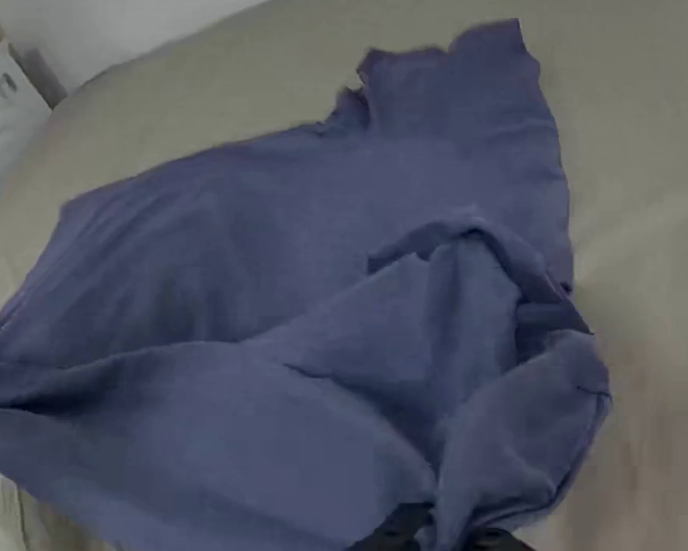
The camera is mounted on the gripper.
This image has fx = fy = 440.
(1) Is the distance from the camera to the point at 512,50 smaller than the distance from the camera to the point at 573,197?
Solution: no
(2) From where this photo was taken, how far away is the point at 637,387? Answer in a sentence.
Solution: The camera sees the point at 637,387 at a depth of 17.3 cm.
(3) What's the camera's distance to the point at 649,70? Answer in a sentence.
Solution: Seen from the camera, the point at 649,70 lies at a depth of 30.1 cm.
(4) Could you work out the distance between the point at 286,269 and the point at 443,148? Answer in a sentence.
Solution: The direct distance between the point at 286,269 and the point at 443,148 works out to 14.3 cm.
